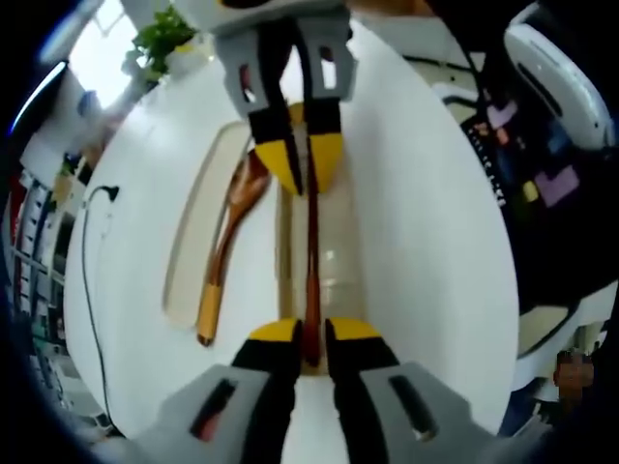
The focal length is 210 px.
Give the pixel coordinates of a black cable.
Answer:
(85, 280)

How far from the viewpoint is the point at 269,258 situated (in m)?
0.150

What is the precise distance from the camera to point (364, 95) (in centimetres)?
20.6

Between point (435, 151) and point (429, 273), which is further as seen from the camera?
point (435, 151)

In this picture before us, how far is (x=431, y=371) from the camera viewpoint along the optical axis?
97 mm

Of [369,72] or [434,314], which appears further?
[369,72]

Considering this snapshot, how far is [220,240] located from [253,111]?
0.366 ft

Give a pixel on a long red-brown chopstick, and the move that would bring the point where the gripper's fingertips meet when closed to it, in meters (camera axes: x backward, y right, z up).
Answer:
(311,271), offset (-0.009, 0.000, 0.023)

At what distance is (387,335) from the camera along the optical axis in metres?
0.114

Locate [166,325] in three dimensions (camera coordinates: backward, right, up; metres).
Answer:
(-0.143, -0.146, -0.094)

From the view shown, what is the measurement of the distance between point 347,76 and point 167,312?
0.793 feet

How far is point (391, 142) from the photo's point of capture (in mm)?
170

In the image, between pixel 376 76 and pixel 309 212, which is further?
pixel 376 76

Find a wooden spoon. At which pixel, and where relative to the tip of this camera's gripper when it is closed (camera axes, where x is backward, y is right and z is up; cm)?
(227, 237), offset (-3.2, -7.0, 4.4)

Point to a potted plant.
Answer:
(160, 39)

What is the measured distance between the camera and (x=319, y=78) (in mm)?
92

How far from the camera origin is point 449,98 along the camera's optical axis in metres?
0.290

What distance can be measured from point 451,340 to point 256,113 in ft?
0.653

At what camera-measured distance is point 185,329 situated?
13.9cm

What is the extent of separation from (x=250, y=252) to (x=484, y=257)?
18.8 centimetres

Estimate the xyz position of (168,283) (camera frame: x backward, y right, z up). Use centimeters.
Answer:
(-15.7, -14.5, -5.4)

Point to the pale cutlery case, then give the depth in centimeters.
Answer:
[191,232], 17.5 centimeters
